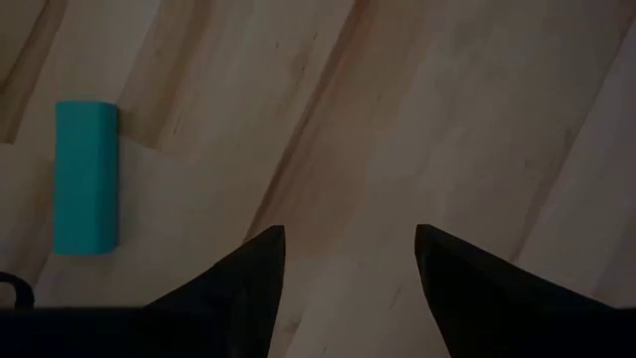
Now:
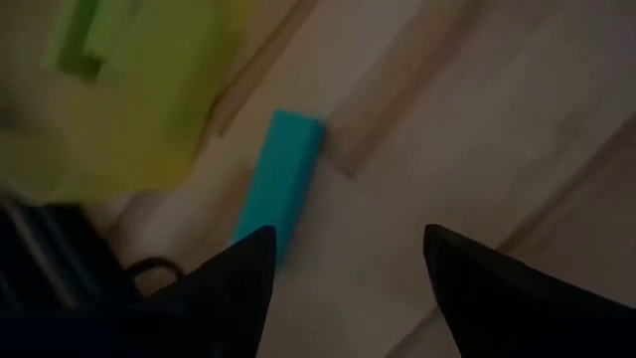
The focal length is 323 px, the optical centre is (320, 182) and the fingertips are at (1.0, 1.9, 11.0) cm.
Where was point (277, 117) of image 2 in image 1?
[62, 110]
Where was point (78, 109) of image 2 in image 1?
out of view
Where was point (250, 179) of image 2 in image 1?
[54, 179]
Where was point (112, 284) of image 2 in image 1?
out of view
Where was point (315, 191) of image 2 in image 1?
[127, 168]
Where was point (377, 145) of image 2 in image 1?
[169, 111]
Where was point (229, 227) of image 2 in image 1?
[48, 233]
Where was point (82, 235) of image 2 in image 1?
out of view
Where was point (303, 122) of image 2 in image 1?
[91, 108]
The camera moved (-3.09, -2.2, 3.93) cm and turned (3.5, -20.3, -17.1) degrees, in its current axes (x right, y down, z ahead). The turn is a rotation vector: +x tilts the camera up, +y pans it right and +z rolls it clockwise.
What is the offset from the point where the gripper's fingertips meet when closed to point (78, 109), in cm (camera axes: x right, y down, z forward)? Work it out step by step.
Match in image 1: out of view, so can't triangulate
Depth by eye: about 20.7 cm
Right of the camera: about -15.7 cm
Down from the camera: about -4.7 cm
From the fingertips = (right, down, depth) - fingertips = (-15.7, -4.7, 20.7) - (1.0, 1.9, 11.0) = (-16.7, -6.6, 9.7) cm
Between the fingers? no
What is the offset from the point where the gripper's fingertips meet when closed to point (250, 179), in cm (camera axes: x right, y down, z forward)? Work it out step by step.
Match in image 1: (54, 179)
Lens distortion: small
With the camera's turn undone = (54, 179) rotated by (-3.5, 20.3, 17.1) degrees = (214, 149)
Parallax in x = 214 - 250 = -36 px
Pixels from centre = 214 - 320 = -106 px
Depth = (focal length * move right - pixels from centre * move ahead) / parallax = (323 * (-3.09) - (-106) * 3.93) / (-36) = (-998.07 - (-416.58)) / (-36) = -581.49 / (-36) = 16.2 cm
Right of the camera = (x - centre x) * depth / focal length = (250 - 320) * 16.2 / 323 = -3.5 cm
Down from the camera = (y - centre y) * depth / focal length = (179 - 182) * 16.2 / 323 = -0.2 cm
From the fingertips = (right, down, depth) - fingertips = (-3.5, -0.2, 16.2) - (1.0, 1.9, 11.0) = (-4.5, -2.1, 5.2) cm
Between the fingers? no
